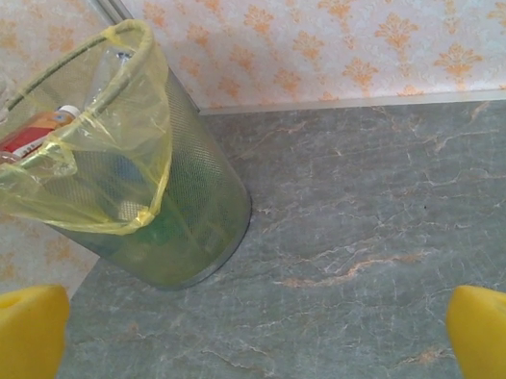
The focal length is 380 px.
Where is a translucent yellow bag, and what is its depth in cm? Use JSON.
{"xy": [96, 177], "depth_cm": 33.5}
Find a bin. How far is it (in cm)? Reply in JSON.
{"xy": [164, 214], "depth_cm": 40.9}
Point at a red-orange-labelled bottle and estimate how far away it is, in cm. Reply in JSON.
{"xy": [28, 138], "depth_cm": 38.0}
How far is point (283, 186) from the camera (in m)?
0.57
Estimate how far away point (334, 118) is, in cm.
61.7
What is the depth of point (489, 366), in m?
0.08
